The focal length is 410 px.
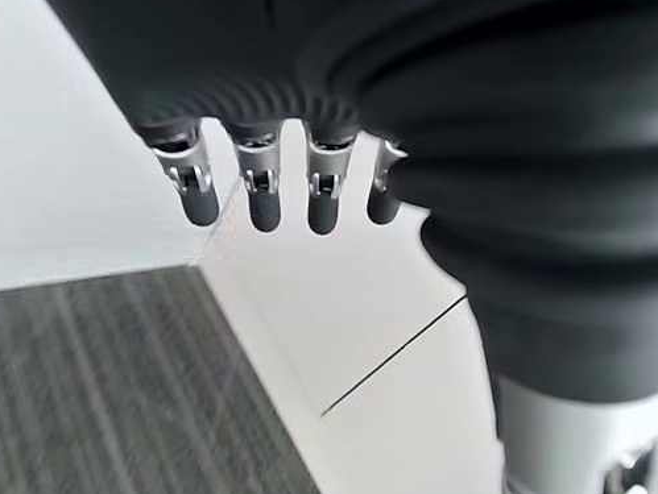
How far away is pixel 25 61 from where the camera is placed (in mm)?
433

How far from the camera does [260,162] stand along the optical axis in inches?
6.15

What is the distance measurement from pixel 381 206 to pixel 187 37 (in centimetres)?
11.2

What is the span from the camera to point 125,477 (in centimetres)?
52.8

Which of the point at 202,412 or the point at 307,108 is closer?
the point at 307,108

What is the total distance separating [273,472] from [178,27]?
67.4 cm

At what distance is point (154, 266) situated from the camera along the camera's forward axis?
816 mm

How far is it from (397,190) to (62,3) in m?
0.058

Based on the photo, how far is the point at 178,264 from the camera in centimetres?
86.7

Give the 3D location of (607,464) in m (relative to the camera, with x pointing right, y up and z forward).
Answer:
(0.046, -0.036, 0.067)

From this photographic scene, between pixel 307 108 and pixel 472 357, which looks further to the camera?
pixel 472 357

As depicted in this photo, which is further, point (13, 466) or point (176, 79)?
point (13, 466)

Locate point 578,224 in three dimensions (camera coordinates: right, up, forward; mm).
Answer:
(30, 3, 50)

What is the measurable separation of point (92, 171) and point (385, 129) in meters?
0.635

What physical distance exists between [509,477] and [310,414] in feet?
2.344

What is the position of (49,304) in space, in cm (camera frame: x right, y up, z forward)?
(-42.7, -8.9, 62.6)

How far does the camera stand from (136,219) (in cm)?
72.4

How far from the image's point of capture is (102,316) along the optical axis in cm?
65.4

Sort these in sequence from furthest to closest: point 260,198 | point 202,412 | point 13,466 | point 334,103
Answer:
point 202,412, point 13,466, point 260,198, point 334,103

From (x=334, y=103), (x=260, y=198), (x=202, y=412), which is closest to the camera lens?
(x=334, y=103)

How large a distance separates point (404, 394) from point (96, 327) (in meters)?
0.481

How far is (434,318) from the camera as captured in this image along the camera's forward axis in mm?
532

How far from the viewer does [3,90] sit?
444 millimetres
